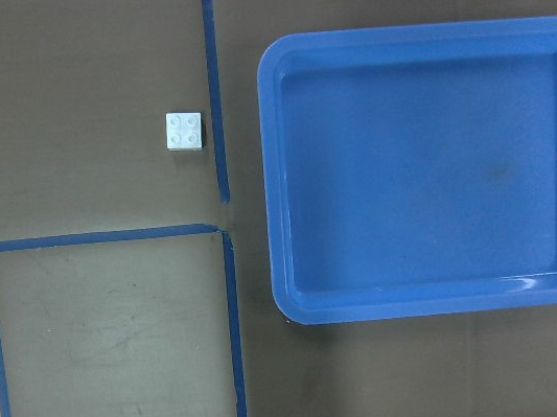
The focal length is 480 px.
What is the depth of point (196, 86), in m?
0.466
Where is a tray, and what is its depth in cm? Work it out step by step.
Position in the image: (409, 140)
Edges: (405, 27), (424, 314)
Size in pixels = √((424 - 405)² + (314 - 27)²) = 288 px
Real size ≈ 26.2 cm
Depth = focal length × real size / size in pixels = 480 × 26.2 / 288 = 43.7 cm
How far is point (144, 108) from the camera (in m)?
0.467
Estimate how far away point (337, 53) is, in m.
0.445
